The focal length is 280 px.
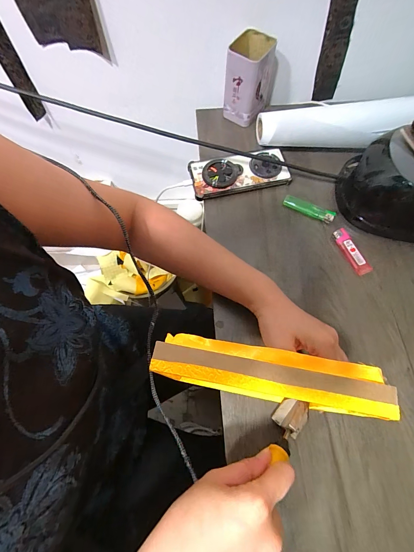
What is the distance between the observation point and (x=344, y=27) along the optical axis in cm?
44.0

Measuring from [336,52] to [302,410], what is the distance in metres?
0.578

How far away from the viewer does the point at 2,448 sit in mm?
180

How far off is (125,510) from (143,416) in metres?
0.123

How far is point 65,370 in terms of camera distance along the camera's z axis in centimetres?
23.7

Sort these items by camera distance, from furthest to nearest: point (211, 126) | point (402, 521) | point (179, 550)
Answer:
1. point (211, 126)
2. point (402, 521)
3. point (179, 550)

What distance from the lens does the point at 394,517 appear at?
0.302m

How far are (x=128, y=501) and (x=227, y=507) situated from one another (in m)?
0.298

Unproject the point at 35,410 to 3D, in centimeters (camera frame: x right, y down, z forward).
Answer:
(-12.9, 10.2, 20.8)

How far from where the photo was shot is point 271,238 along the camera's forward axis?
1.420ft

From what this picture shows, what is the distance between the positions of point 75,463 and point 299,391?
19.1 centimetres

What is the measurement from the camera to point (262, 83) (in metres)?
0.469

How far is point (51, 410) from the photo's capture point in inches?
8.62

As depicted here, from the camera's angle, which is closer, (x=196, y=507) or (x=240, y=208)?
(x=196, y=507)

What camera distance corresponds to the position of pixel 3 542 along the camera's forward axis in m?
0.161

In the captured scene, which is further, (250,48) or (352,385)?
(250,48)

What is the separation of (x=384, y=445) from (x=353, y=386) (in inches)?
8.46

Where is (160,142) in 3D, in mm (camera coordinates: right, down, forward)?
(-101, -290, 598)

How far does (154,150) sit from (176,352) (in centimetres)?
57.0

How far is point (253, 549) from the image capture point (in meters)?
0.186

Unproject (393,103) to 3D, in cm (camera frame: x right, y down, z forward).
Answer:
(32.3, -30.0, 47.9)

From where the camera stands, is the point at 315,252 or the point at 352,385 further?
the point at 315,252

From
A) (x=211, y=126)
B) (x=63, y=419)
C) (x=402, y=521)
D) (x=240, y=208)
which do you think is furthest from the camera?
(x=211, y=126)
